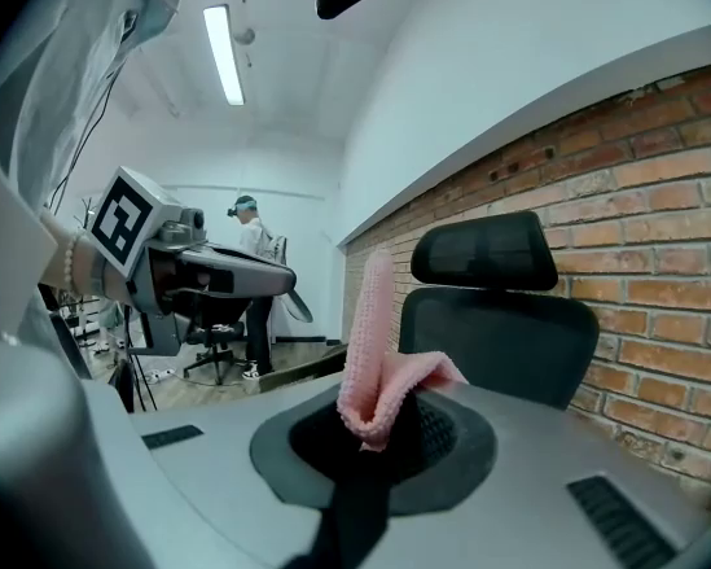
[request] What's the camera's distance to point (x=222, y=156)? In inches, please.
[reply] I'd estimate 96in.
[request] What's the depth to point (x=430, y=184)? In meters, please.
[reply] It's 0.77m away.
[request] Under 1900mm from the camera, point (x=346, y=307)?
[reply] no
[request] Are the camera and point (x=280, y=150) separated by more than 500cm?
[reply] no
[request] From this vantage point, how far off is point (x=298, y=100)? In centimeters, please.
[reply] Approximately 207cm.
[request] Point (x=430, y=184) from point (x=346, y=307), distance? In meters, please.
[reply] It comes to 2.03m.
